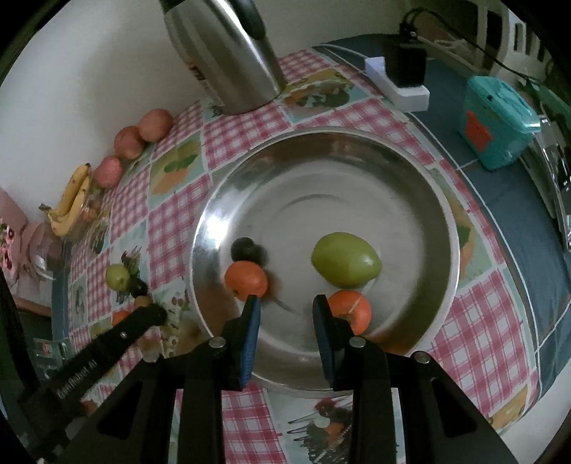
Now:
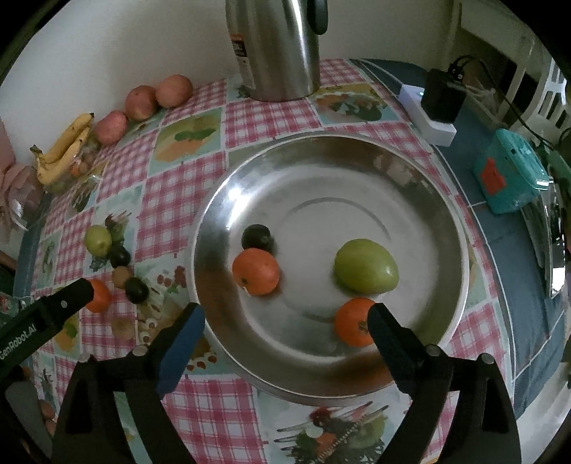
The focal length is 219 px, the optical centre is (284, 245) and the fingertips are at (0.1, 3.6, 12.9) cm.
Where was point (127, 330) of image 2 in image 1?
[154, 350]
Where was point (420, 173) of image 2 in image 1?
[389, 149]
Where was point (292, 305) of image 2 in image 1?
[285, 306]
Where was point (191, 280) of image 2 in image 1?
[193, 299]
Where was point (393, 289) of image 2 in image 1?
[378, 276]
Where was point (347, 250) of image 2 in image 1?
[320, 247]
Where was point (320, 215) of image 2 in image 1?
[300, 215]
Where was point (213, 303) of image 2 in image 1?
[217, 315]
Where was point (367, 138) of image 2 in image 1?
[331, 127]
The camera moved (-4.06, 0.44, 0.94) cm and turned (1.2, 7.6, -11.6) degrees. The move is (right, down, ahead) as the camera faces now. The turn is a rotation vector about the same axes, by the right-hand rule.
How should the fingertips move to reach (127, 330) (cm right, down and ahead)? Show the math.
Match in image 1: (154, 350)
Lens distortion: too large to triangulate
Depth by eye ≈ 16.3 cm
Right of the camera ≈ -15.4 cm
Down from the camera ≈ 8.4 cm
Offset = (right, down, depth) - fingertips = (-15.4, 8.4, 16.3) - (0.1, 3.6, 12.9) = (-15.5, 4.8, 3.4) cm
If I closed now, would that point be between the fingertips? no
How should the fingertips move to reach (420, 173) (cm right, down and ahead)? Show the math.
Match in image 1: (389, 149)
Lens distortion: too large to triangulate
Depth by eye ≈ 16.5 cm
Right of the camera ≈ 12.4 cm
Down from the camera ≈ -6.6 cm
Offset = (right, down, depth) - fingertips = (12.4, -6.6, 16.5) - (0.1, 3.6, 12.9) = (12.3, -10.2, 3.6) cm
If I closed now, would that point be between the fingertips? no
